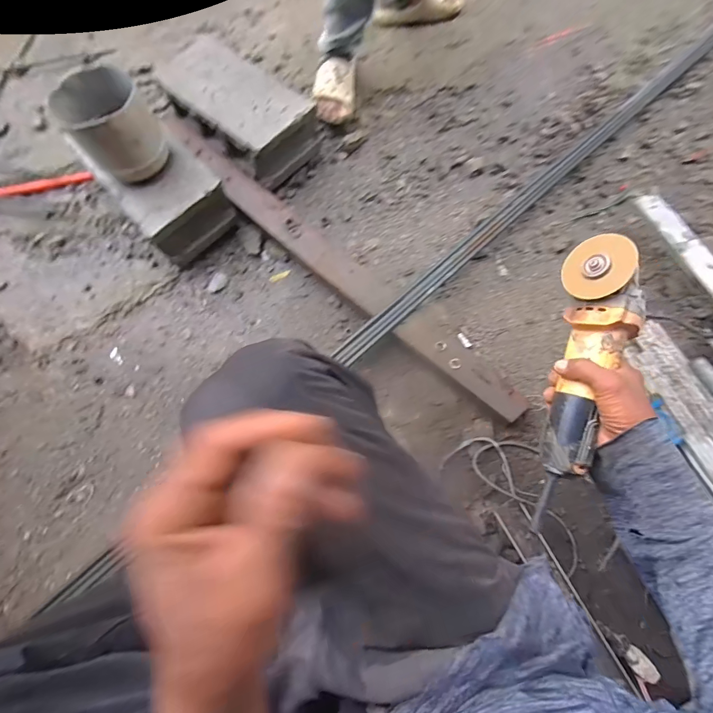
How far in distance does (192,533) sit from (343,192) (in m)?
0.925

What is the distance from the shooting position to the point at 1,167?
0.938 metres

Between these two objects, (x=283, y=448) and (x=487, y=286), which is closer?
(x=283, y=448)

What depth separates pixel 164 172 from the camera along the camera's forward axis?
2.615 ft

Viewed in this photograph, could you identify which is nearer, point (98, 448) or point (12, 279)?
point (98, 448)

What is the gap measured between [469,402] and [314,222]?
1.850 ft

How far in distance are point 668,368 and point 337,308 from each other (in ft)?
2.204

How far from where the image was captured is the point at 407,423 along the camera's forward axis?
75.6cm

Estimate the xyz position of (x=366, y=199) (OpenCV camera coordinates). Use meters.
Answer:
(0.026, -0.395, 0.936)

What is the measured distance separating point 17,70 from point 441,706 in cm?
165.9

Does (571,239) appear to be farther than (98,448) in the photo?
Yes

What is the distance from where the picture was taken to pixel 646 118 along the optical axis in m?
0.963

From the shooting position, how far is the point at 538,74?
1.009 metres

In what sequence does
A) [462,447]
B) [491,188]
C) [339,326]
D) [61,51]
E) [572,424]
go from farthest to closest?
[61,51]
[491,188]
[339,326]
[462,447]
[572,424]

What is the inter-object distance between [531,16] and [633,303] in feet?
3.457

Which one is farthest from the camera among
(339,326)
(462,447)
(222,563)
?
(339,326)

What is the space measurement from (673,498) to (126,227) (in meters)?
1.126

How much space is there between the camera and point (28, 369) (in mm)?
830

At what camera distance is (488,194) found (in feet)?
3.063

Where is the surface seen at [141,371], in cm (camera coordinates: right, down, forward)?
(-48.0, 3.4, 83.1)

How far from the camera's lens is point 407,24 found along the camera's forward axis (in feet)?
3.390

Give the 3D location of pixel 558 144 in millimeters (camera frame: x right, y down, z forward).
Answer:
(520, -547, 958)

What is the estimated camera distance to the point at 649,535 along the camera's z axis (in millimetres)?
370
